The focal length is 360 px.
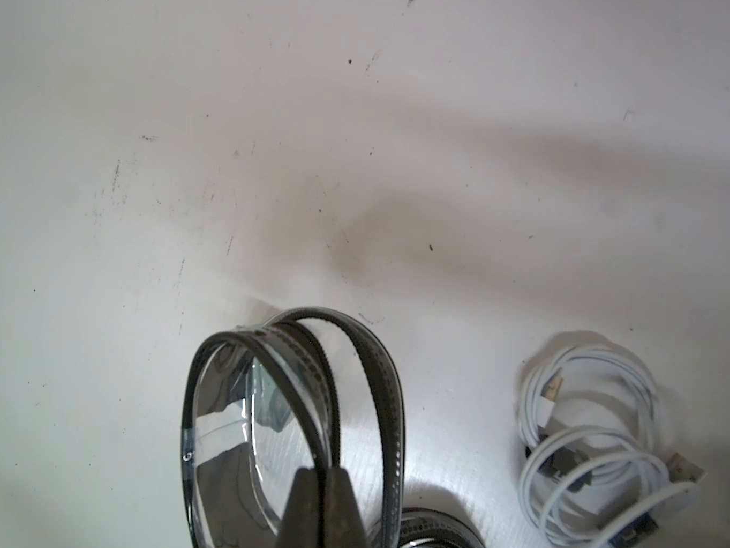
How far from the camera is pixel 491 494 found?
0.660 feet

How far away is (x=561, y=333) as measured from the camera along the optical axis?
0.200 metres

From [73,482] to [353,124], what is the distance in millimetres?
295

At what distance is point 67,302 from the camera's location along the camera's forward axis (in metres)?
0.229

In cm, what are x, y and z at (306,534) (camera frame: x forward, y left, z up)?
(6.8, 1.2, -4.8)

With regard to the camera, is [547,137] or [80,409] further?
[80,409]

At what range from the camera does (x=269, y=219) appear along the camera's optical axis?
0.216m

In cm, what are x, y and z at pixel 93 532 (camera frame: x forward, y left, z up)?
(22.3, 18.9, -16.8)

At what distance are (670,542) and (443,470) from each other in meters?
0.110

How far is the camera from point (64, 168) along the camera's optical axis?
232 millimetres

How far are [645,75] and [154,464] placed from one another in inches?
13.74

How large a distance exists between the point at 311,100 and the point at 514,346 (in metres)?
0.175

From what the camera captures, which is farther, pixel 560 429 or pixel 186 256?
pixel 186 256

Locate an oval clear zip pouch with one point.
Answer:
(255, 442)

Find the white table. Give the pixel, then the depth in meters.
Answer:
[309, 131], 0.214 meters

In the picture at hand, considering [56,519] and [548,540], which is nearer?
[548,540]

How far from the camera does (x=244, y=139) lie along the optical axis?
21.9 centimetres

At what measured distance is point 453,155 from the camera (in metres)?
0.206

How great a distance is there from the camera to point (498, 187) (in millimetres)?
204
